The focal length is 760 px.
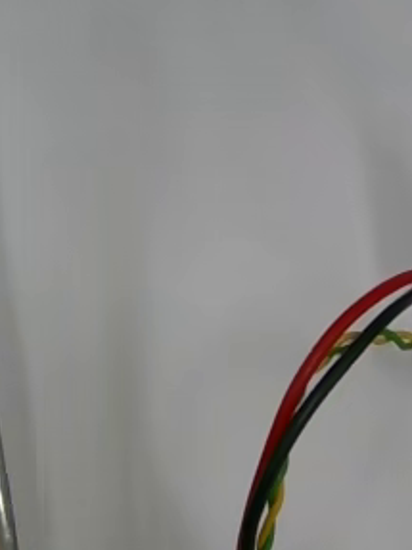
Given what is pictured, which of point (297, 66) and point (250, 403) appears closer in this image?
point (297, 66)

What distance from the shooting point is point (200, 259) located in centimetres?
15.8

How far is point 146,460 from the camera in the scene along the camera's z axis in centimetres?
17.4

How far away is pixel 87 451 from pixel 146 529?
2.5 cm

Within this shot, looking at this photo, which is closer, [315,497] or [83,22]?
[83,22]

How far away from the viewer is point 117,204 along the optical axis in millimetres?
156

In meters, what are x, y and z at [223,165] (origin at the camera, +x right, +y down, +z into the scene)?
(0.004, -0.022, 0.152)

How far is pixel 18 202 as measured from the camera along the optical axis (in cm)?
15.7

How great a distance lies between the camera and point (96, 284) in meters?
0.162

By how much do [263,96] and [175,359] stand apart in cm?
5.9

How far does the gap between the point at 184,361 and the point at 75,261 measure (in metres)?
0.032

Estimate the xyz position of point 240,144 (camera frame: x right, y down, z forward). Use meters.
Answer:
(0.007, -0.026, 0.150)

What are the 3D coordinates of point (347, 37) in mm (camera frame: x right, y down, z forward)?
(27, -45, 143)

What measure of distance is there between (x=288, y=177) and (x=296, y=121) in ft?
0.036

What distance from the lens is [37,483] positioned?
178 millimetres

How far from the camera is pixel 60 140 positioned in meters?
0.153

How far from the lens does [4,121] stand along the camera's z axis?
0.152m

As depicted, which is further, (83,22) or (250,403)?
(250,403)

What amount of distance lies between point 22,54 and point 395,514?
0.425ft

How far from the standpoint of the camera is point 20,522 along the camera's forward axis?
18.1cm
